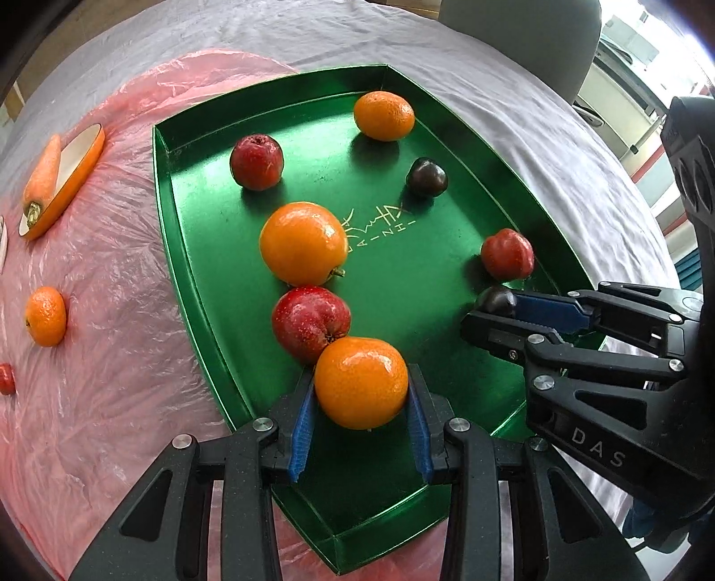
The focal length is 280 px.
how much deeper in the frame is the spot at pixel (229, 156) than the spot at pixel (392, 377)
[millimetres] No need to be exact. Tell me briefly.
Roughly 67mm farther from the camera.
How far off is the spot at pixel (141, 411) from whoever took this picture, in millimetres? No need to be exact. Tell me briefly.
Approximately 107mm.
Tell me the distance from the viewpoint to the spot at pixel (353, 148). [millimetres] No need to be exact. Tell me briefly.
180mm from the camera.
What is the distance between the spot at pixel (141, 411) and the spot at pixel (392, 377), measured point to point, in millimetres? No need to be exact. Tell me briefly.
I get 137mm.
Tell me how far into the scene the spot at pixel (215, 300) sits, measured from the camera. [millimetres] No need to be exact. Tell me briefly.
It's about 133mm away.
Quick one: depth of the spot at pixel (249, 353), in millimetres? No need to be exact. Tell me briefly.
Its depth is about 127mm.
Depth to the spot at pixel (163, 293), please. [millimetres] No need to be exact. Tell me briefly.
Around 129mm.
